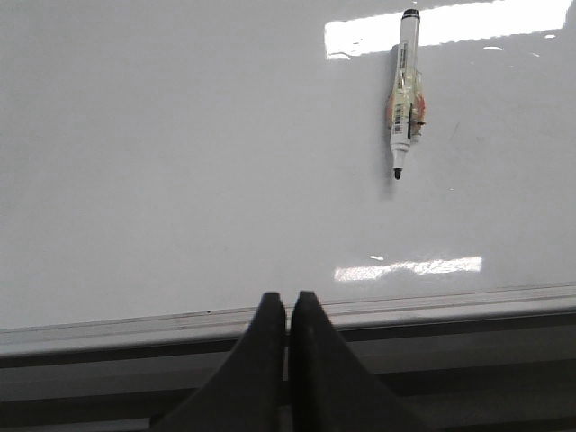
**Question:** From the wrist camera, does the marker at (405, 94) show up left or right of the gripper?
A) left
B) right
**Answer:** B

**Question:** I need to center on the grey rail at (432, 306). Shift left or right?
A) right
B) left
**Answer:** A

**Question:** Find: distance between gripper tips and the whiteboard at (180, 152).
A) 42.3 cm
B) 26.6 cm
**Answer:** B

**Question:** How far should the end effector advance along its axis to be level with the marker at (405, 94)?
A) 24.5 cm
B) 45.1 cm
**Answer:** A

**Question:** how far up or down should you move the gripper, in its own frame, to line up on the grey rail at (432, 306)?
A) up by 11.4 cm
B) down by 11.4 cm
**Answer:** B

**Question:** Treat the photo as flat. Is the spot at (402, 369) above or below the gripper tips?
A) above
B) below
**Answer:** B

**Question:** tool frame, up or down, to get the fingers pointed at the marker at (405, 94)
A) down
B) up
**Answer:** B

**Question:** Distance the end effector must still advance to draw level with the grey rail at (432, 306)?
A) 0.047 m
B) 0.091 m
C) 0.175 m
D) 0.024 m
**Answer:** C

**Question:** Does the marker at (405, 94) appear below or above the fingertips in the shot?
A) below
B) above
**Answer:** B

